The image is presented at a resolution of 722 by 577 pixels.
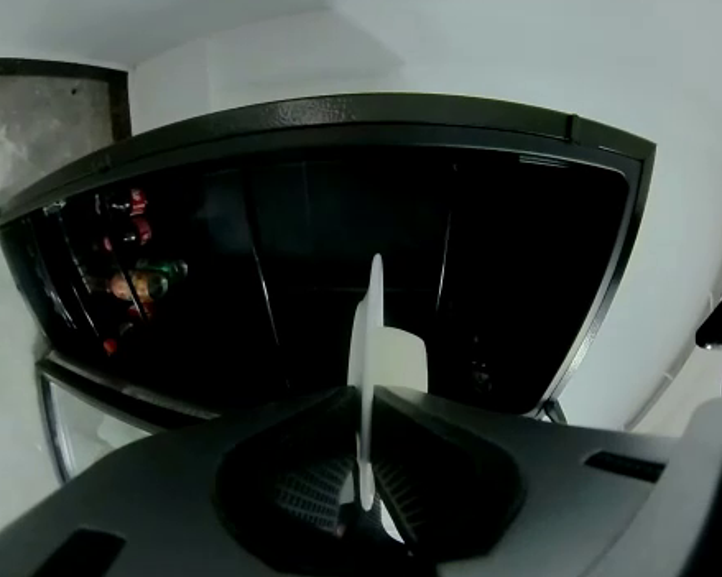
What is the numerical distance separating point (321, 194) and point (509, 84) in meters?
0.53

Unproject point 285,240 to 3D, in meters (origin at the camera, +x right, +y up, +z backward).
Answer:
(-0.157, 0.097, -0.493)

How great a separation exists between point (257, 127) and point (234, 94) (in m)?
0.53

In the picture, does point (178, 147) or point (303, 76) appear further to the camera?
point (303, 76)

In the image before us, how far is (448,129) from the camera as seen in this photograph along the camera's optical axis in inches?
5.40

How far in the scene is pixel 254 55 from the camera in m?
0.41

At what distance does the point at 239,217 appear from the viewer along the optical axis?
48.2 cm

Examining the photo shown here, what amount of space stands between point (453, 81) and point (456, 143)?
0.51 m

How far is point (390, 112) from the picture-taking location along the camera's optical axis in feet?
0.44

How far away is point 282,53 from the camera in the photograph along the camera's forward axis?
0.41 metres

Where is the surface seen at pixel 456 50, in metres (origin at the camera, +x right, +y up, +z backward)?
(0.219, 0.540, -0.397)

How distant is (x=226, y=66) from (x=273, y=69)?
0.13 meters

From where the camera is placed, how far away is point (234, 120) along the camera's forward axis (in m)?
0.14

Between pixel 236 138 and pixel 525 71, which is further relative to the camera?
pixel 525 71

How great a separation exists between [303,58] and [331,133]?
20.33 inches

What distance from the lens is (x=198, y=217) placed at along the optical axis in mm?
482

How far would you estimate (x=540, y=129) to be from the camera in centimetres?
12.7

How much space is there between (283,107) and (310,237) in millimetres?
354

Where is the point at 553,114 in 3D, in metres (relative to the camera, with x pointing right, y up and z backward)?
(0.134, 0.119, -0.121)

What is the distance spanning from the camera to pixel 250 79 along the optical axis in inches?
17.48
